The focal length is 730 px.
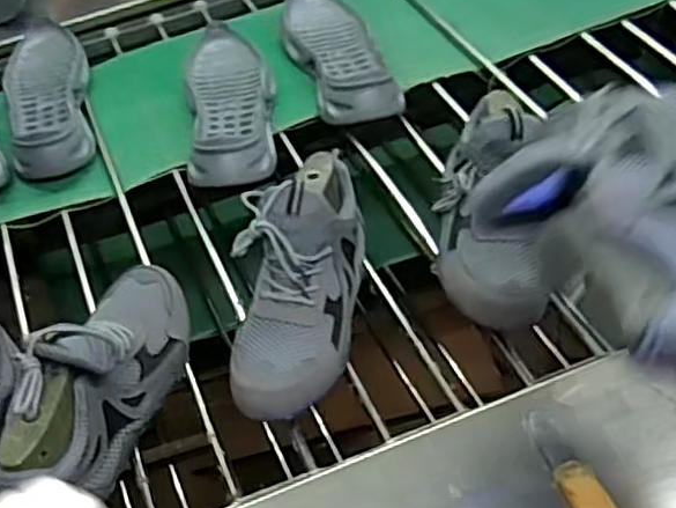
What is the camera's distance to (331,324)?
64.6cm

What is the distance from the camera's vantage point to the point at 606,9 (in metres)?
1.088

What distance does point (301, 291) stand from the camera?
643mm

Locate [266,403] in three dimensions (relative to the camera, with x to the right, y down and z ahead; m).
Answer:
(-0.062, 0.127, 0.598)

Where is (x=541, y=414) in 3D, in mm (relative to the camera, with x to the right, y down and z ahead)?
(158, 131, 587)

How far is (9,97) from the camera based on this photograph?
954 millimetres

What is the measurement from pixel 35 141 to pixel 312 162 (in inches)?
14.25

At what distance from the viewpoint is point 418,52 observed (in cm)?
105.8

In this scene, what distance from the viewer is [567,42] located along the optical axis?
3.397 feet

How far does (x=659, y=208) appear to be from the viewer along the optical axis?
0.431 metres

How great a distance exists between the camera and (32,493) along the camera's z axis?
328 millimetres

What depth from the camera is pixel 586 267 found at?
422 mm

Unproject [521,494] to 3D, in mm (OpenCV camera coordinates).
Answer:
(137, 185, 550)

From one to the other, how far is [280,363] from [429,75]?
0.548 m
